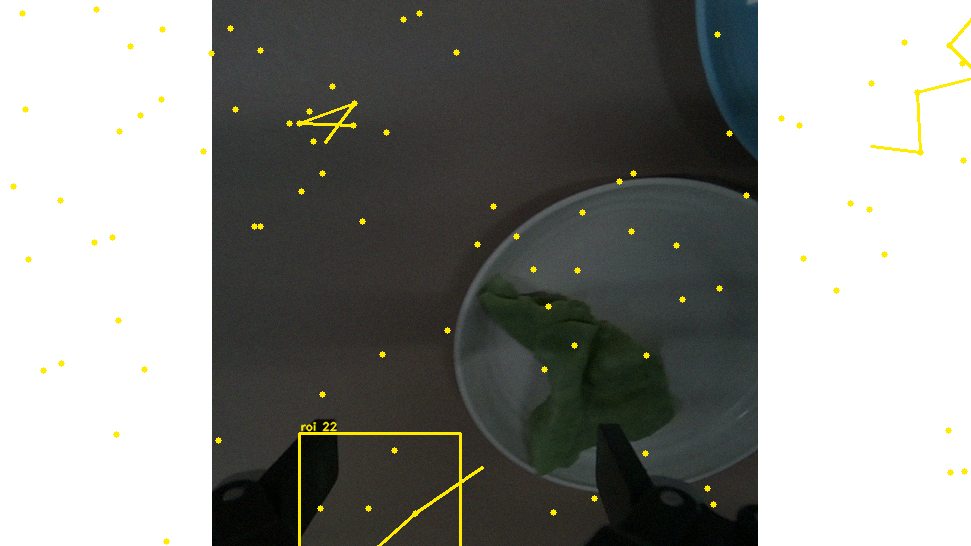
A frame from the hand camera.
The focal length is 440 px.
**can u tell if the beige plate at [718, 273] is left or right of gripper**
right

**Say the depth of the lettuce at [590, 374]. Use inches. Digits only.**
9.8

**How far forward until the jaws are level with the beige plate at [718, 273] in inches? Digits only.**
3.2

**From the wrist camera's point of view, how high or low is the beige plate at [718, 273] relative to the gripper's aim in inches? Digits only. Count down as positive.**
-2.3

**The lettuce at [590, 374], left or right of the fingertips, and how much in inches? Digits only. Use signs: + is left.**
-2.5

